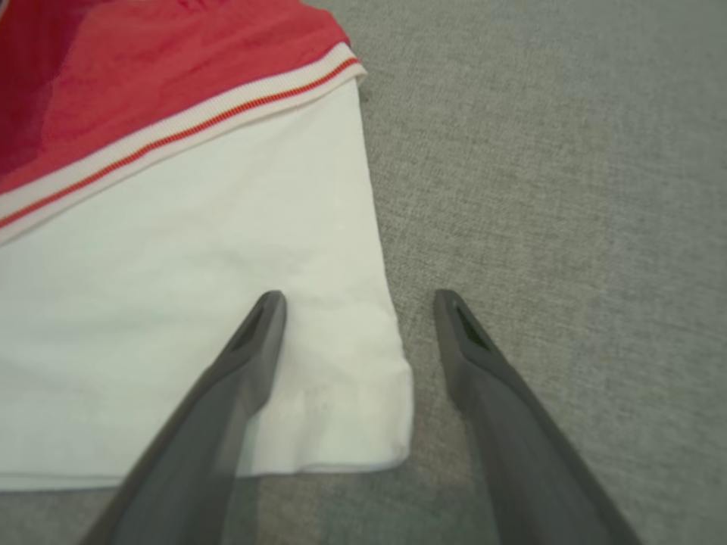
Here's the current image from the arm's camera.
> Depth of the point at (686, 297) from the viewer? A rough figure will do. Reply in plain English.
About 10cm.
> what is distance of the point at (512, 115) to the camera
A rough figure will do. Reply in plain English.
It's 13cm away.
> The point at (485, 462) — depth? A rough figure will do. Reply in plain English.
Depth: 7cm.
